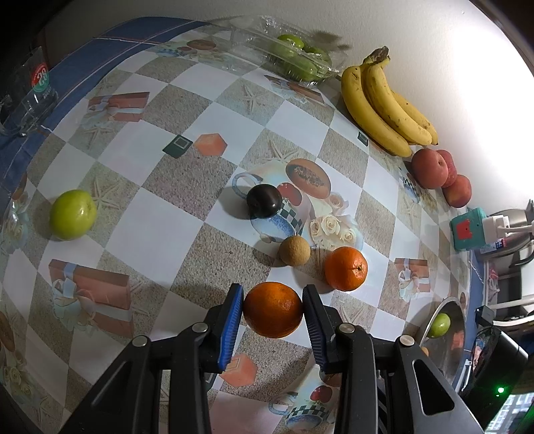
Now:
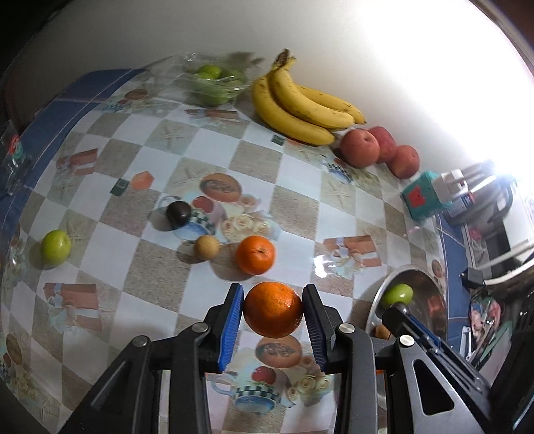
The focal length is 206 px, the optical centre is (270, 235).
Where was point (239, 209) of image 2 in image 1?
[327, 209]
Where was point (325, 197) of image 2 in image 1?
[400, 213]
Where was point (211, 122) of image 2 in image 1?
[296, 97]
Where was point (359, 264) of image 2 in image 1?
[416, 288]
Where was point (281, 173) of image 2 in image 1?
[367, 177]
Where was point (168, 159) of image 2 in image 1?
[247, 126]
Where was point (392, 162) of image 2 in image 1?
[449, 188]
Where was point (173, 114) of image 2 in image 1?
[251, 75]
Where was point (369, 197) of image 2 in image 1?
[430, 220]
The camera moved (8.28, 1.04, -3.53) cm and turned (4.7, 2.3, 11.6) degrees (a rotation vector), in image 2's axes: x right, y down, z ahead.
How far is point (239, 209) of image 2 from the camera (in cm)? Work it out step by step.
Match in image 1: (327, 209)
Lens distortion: small
Without the rotation = (327, 209) rotated by (-4.7, -2.3, -11.6) degrees = (313, 216)
Shift in x = 313 - 239 = 74 px
Pixels from centre = 313 - 270 = 43 px
Depth = (focal length · move right - pixels from centre · move ahead) / shift = (206 · 8.28 - 43 · (-3.53)) / 74 = (1705.68 - (-151.79)) / 74 = 1857.47 / 74 = 25.1 cm
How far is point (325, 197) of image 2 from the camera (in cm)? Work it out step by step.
Match in image 1: (400, 213)
Lens distortion: too large to triangulate
Depth ≈ 28.8 cm
